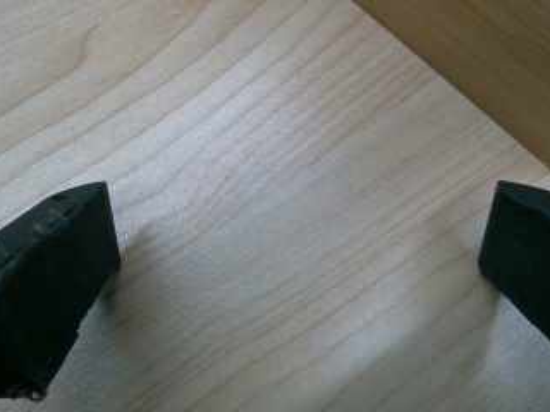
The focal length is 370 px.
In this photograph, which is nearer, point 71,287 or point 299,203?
point 71,287

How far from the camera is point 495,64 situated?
0.100 metres

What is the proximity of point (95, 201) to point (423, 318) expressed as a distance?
7.9cm

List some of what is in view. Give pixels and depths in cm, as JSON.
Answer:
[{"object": "pale wooden bench", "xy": [253, 172], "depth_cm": 10.3}, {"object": "darker wooden box", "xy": [528, 69], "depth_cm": 9.4}]

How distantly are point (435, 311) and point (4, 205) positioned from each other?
0.114m

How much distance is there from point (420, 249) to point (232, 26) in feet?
0.303

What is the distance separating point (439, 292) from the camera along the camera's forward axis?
0.092 meters

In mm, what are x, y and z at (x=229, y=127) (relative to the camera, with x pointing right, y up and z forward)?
(-13, 23, 109)

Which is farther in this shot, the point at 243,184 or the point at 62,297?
the point at 243,184

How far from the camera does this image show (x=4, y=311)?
0.052m

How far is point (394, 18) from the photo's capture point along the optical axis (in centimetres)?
11.9

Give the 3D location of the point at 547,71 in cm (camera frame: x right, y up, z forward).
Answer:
(6.7, 3.3, 9.1)

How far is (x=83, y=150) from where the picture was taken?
10.5 cm

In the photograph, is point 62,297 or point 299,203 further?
point 299,203

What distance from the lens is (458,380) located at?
0.084m

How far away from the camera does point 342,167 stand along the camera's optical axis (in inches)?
4.11

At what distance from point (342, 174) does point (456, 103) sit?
0.144 ft

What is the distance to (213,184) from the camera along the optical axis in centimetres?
10.2
